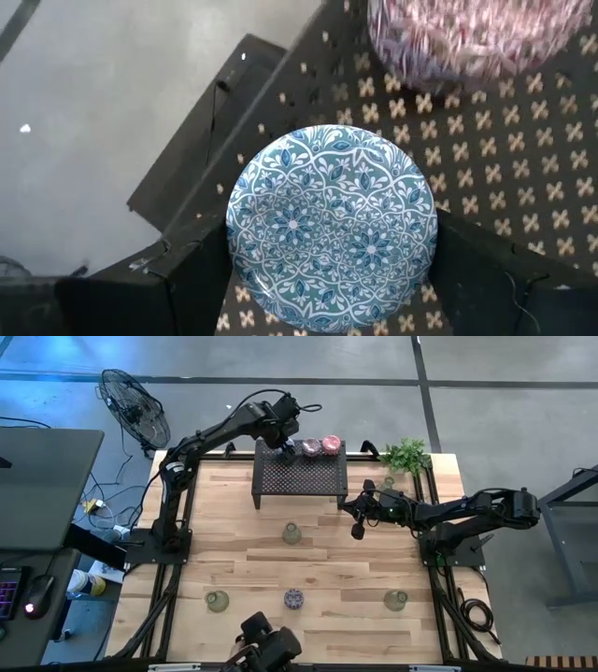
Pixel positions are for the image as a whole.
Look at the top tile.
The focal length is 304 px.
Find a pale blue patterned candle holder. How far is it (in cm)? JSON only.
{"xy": [333, 228], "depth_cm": 8.4}
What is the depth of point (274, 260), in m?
0.09
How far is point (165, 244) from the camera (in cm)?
7.4
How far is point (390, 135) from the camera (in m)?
0.24
